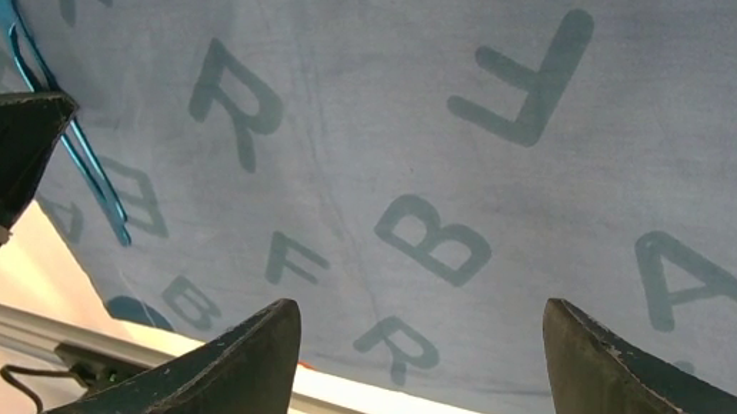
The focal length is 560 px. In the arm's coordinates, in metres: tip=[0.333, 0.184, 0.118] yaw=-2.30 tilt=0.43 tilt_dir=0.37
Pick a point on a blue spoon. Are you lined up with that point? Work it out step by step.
Blue spoon: at (106, 193)
Spot straight below the gripper: (517, 138)
Offset right in the picture ~ -0.270 m
Offset up in the picture ~ -0.106 m
Picture right, in the arm's axes = (cos(yaw), sin(yaw)) = (cos(-2.30), sin(-2.30)) = (-0.666, -0.746)
Picture up, in the arm's axes = (-sin(yaw), cos(yaw)) = (0.746, -0.666)
Move = offset right * picture right + offset up * picture up = -0.270 * (-0.666, -0.746) + (-0.106) * (0.746, -0.666) = (0.101, 0.272) m
Goal = tip + move = (0.333, 0.184) + (0.101, 0.272) = (0.434, 0.456) m
Distance to move = sqrt(0.101**2 + 0.272**2) = 0.290 m
Lined up (within 0.02 m)? 0.290 >= 0.02, so no
